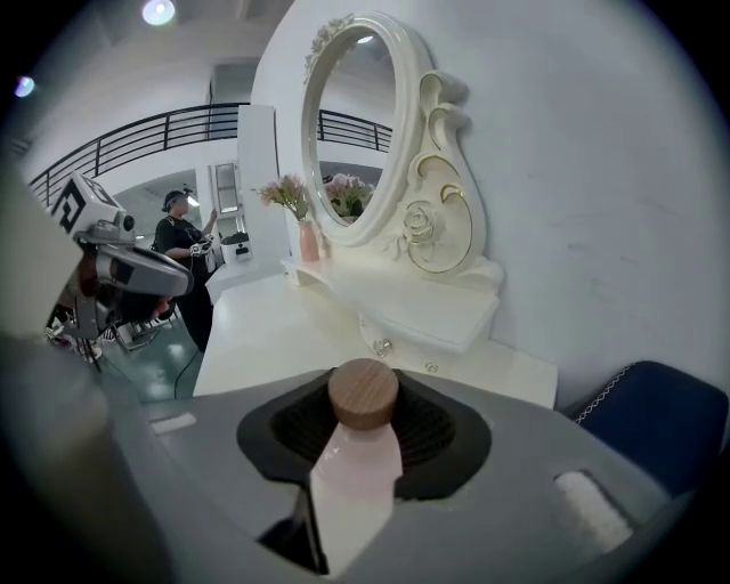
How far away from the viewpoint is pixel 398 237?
1.002 ft

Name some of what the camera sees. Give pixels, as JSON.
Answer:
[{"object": "small container", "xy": [357, 485]}, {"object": "oval mirror", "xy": [359, 126]}, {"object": "round wooden cap", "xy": [365, 395]}]

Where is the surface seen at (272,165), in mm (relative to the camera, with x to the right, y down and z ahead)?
(-592, -790, 879)

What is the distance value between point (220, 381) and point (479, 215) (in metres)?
0.455

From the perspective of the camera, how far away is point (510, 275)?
19.9cm

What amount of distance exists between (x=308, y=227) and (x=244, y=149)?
896mm

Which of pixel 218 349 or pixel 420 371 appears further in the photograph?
pixel 218 349

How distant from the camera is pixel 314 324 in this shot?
36.2 centimetres

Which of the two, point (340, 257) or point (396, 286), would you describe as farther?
point (340, 257)

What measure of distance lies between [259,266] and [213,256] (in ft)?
5.478

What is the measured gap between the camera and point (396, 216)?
0.294m

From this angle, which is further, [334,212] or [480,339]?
[334,212]

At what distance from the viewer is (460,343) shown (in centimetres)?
14.1

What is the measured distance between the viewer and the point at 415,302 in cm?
22.1

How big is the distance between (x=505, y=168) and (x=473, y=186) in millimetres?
51

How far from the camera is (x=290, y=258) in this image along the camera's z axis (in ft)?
2.120

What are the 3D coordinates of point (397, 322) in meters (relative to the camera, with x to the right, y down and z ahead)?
(0.036, 0.036, 0.188)

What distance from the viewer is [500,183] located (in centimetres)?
17.2
